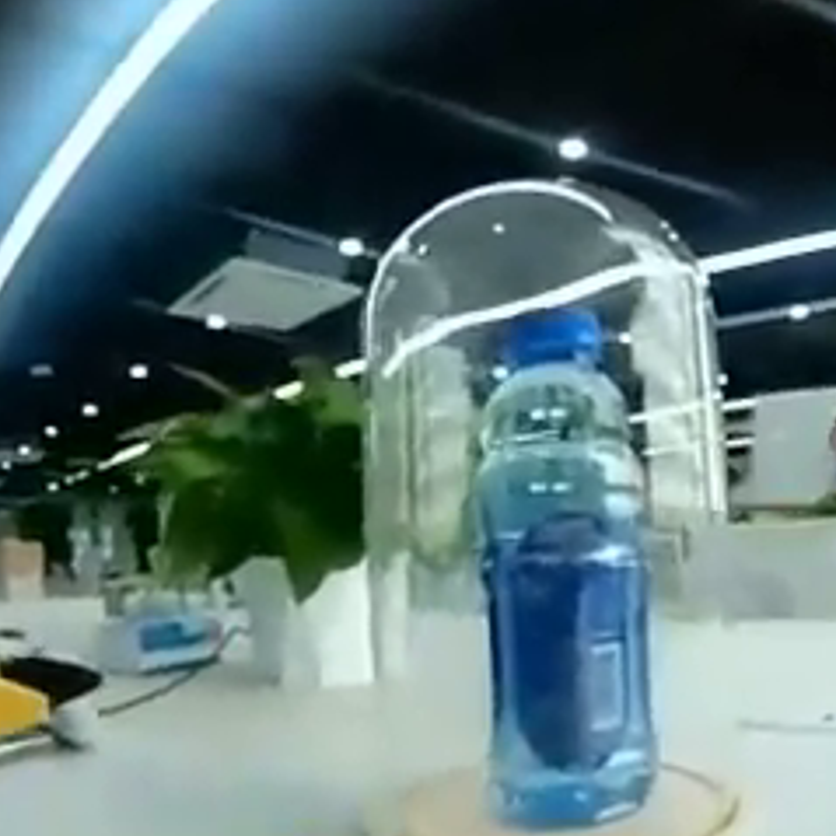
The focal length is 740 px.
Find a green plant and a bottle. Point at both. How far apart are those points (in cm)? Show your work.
Green plant: pixel (260, 477), depth: about 61.1 cm
Bottle: pixel (554, 477), depth: about 27.7 cm
Difference across the image: about 23.8 cm
Depth difference = 61.1 - 27.7 = 33.4 cm
Total distance = sqrt(difference across the image^2 + depth difference^2) = sqrt(23.8^2 + 33.4^2) = 41.0 cm
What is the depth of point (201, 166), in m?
2.947
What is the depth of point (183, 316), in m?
4.237
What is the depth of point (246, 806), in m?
0.344
